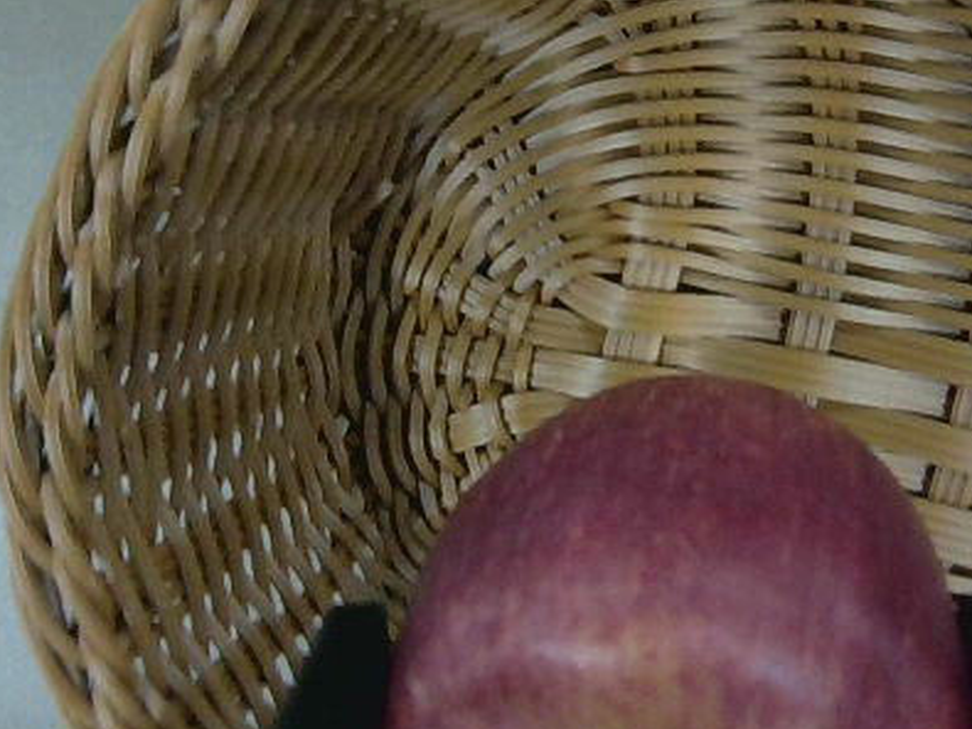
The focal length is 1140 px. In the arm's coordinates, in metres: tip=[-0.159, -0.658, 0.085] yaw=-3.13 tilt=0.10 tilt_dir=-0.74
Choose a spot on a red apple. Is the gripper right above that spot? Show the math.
Red apple: pixel (685, 612)
Where the gripper would land: (667, 643)
Error right in the image ≈ 0.002 m
Error up in the image ≈ 0.020 m
Image right, in the arm's axes = (cos(yaw), sin(yaw)) = (cos(-3.13), sin(-3.13)) = (-1.000, -0.012)
Image up, in the arm's axes = (-sin(yaw), cos(yaw)) = (0.012, -1.000)
Move = error right · image right + error up · image up = 0.002 · (-1.000, -0.012) + 0.020 · (0.012, -1.000) = (-0.002, -0.020) m
Goal = tip + move = (-0.159, -0.658) + (-0.002, -0.020) = (-0.161, -0.678) m
Distance to move = √((-0.002)² + (-0.020)²) = 0.02010 m
Lined up (within 0.02 m)? 0.02010 ≥ 0.02, so no
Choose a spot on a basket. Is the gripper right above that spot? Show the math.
Basket: pixel (860, 33)
Where the gripper would land: (667, 643)
Error right in the image ≈ 0.038 m
Error up in the image ≈ 0.091 m
Image right, in the arm's axes = (cos(yaw), sin(yaw)) = (cos(-3.13), sin(-3.13)) = (-1.000, -0.012)
Image up, in the arm's axes = (-sin(yaw), cos(yaw)) = (0.012, -1.000)
Move = error right · image right + error up · image up = 0.038 · (-1.000, -0.012) + 0.091 · (0.012, -1.000) = (-0.037, -0.091) m
Goal = tip + move = (-0.159, -0.658) + (-0.037, -0.091) = (-0.196, -0.749) m
Distance to move = √((-0.037)² + (-0.091)²) = 0.098 m
Lined up (within 0.02 m)? 0.098 ≥ 0.02, so no
